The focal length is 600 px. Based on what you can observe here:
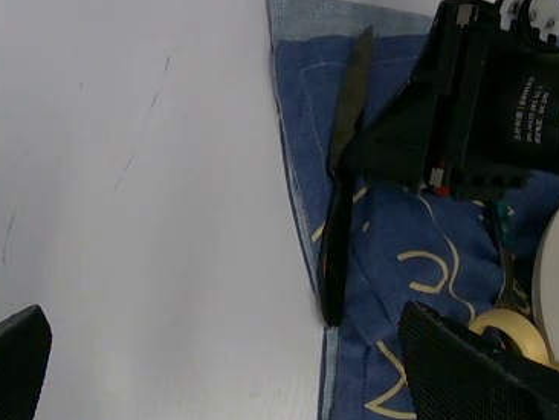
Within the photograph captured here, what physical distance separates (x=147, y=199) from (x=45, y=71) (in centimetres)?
9.7

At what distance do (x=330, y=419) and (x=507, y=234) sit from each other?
6.93 inches

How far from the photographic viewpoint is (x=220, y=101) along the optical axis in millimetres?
377

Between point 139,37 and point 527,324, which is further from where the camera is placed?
point 139,37

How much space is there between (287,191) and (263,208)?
0.020 metres

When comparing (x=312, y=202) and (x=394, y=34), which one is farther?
(x=394, y=34)

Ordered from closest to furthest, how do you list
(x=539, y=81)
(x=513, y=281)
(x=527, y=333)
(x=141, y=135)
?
1. (x=539, y=81)
2. (x=527, y=333)
3. (x=141, y=135)
4. (x=513, y=281)

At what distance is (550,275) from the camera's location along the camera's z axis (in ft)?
1.337

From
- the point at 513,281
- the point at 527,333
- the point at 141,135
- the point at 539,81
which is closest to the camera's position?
the point at 539,81

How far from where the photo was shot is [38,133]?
336 millimetres

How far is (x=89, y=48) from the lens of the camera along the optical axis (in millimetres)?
358

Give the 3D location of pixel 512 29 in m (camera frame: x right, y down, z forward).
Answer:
(0.108, -0.084, 0.292)

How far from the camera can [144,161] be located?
1.154 feet

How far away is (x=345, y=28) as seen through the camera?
16.38 inches

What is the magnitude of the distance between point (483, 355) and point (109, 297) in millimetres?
256

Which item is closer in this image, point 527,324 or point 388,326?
point 527,324

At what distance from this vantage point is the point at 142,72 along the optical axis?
0.365m

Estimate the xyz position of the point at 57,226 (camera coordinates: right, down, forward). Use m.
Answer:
(-0.125, 0.009, 0.326)

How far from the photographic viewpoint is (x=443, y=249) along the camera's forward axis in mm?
379

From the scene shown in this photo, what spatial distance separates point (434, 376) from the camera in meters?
0.127

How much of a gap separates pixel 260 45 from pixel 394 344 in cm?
20.9

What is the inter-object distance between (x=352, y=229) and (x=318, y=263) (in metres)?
0.039

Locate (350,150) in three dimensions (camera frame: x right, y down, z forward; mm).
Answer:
(43, -36, 378)
